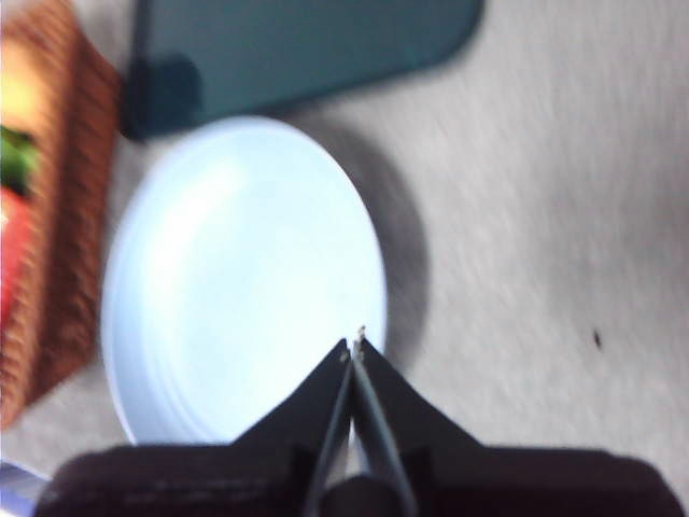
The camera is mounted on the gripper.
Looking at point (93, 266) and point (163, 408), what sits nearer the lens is point (163, 408).
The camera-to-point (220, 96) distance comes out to 31.0 cm.
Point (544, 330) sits 19.2 cm from the camera.
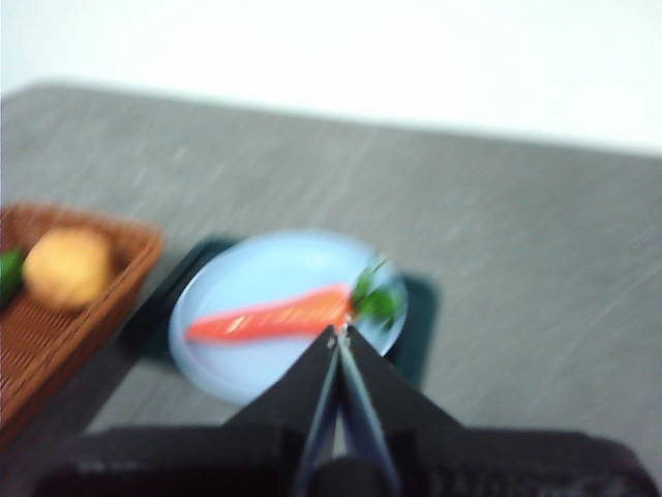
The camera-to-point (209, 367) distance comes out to 37.7 cm.
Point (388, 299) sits 39.9 cm from the camera.
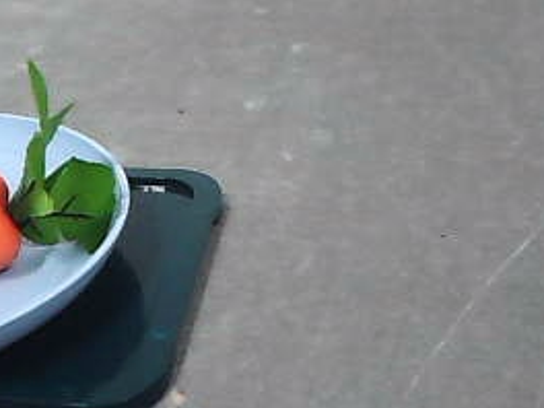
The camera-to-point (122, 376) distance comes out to 30.9 cm.
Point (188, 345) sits 33.5 cm from the camera.
